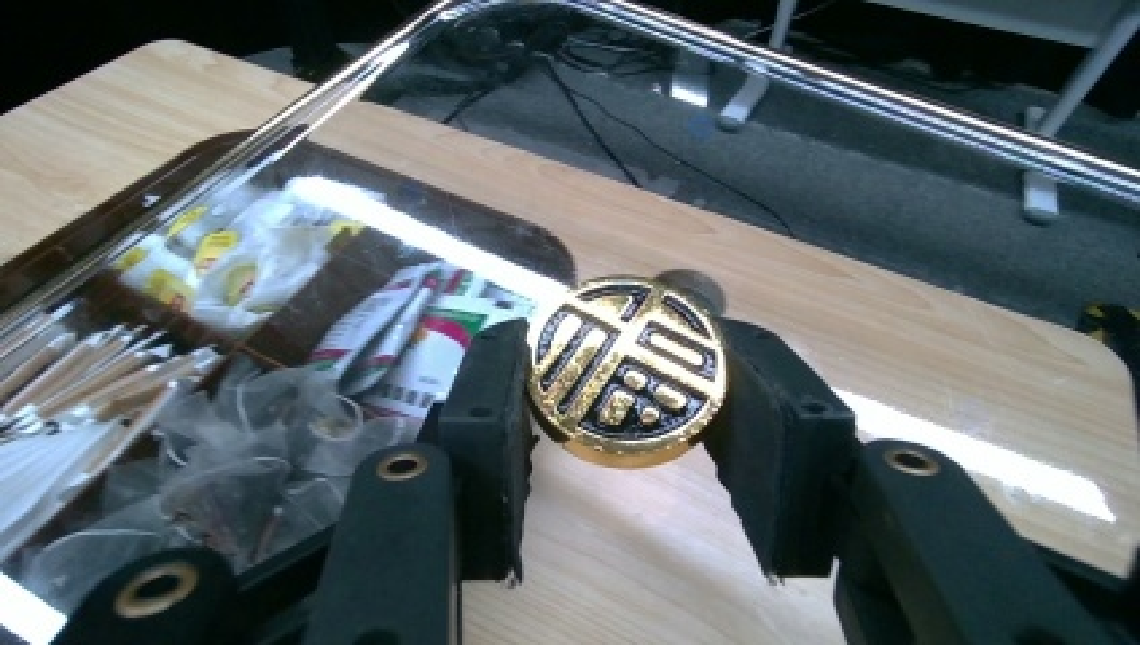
1. Could you tell me the width of the round black-and-gold embossed medallion?
3.0 cm.
